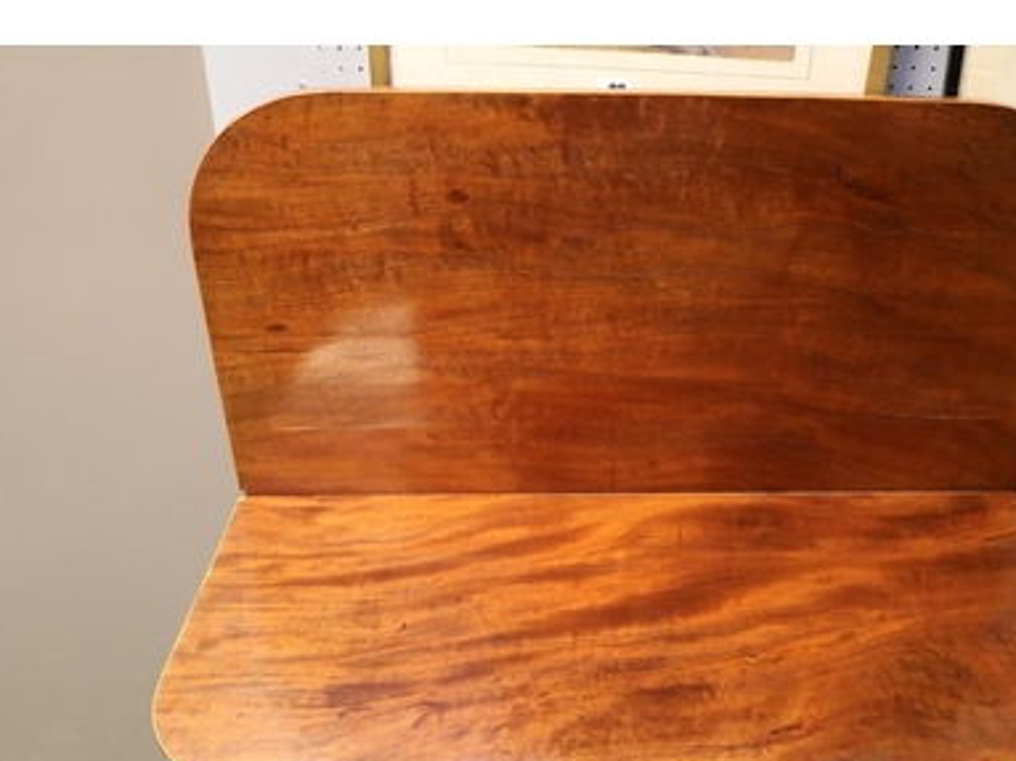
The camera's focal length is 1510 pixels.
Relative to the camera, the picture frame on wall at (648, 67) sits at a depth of 172.4 cm.
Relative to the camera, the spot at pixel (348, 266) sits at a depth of 168.6 cm.
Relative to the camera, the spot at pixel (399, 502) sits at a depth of 180.9 cm.
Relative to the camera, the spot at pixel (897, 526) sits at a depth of 179.5 cm.
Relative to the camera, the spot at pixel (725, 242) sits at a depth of 169.9 cm.
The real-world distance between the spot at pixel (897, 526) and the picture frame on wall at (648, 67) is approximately 60.9 cm.
